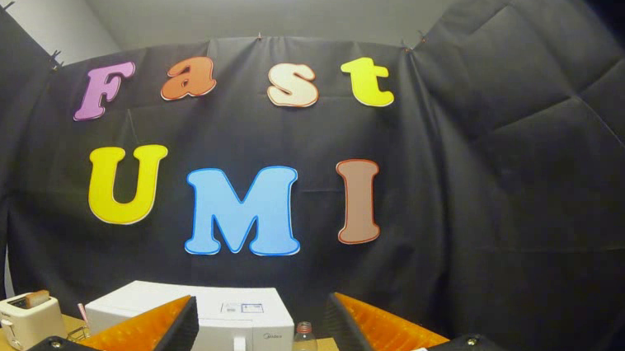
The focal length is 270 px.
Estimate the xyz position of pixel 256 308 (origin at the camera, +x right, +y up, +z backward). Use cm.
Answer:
(-9.6, -28.4, -43.8)

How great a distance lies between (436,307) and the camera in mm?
701

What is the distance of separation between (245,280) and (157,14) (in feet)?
8.671

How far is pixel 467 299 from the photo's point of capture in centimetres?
61.2

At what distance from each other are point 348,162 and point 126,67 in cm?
101.7

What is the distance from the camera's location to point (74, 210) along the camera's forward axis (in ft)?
2.123

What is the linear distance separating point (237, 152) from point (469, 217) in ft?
2.430

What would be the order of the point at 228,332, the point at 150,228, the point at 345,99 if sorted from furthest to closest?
the point at 345,99 → the point at 150,228 → the point at 228,332

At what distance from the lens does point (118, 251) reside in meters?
0.655

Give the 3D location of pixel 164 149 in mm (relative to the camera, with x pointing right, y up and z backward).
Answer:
(-477, 105, -785)

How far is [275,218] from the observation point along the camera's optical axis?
2.528 feet

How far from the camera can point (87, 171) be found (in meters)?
0.704

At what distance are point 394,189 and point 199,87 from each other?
791 mm

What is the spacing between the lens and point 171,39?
6.895 ft

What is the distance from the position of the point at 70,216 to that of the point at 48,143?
39.0 cm

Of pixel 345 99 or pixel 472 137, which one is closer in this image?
pixel 472 137

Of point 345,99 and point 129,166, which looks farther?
point 345,99

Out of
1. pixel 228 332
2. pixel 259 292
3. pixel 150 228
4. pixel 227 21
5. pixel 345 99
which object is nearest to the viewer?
pixel 228 332

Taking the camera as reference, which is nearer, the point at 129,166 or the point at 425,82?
the point at 129,166

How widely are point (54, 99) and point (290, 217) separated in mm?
1190

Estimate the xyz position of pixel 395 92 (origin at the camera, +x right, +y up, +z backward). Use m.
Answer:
(0.328, 0.364, -0.967)

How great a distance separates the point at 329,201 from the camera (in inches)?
31.75

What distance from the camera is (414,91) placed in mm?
956
